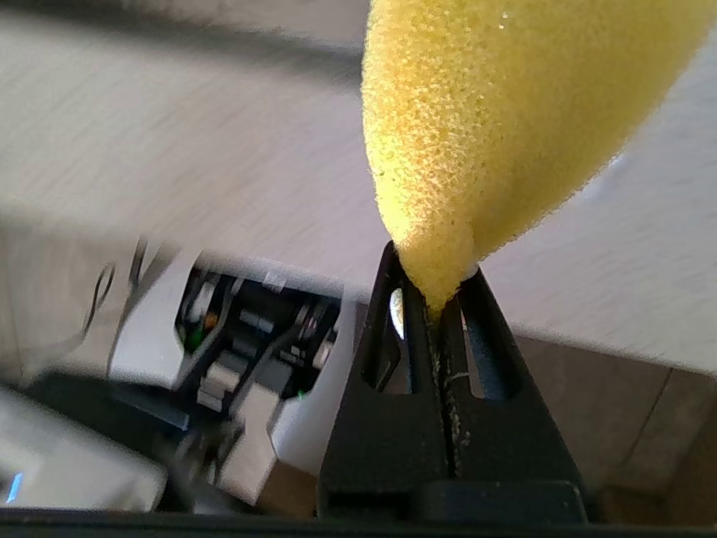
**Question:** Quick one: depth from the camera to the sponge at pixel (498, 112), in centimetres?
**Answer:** 8 centimetres from the camera.

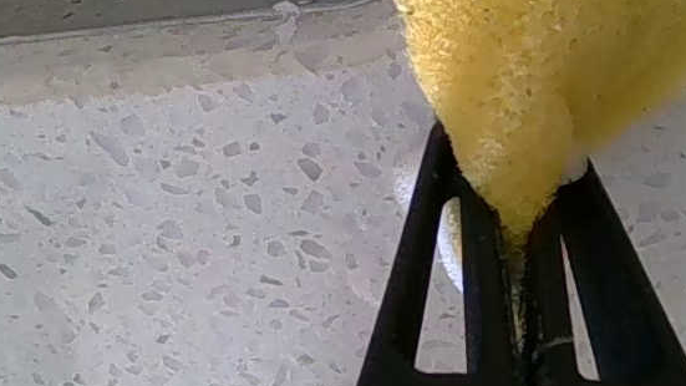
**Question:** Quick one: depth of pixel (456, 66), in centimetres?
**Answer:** 10 centimetres from the camera.

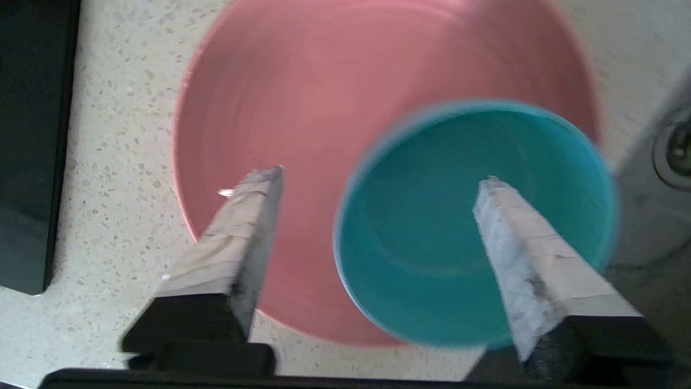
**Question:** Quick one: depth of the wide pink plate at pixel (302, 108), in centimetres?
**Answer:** 17 centimetres from the camera.

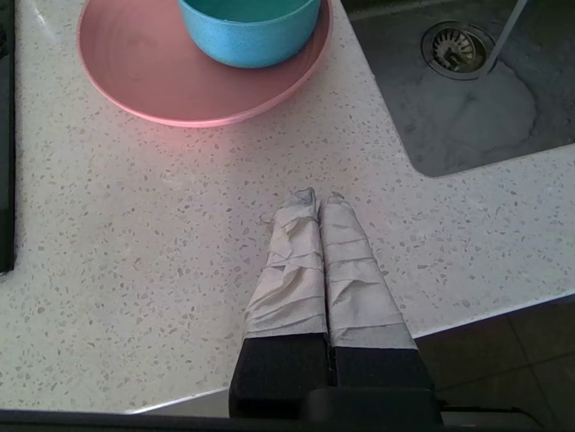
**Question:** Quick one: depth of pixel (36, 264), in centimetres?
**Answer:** 27 centimetres from the camera.

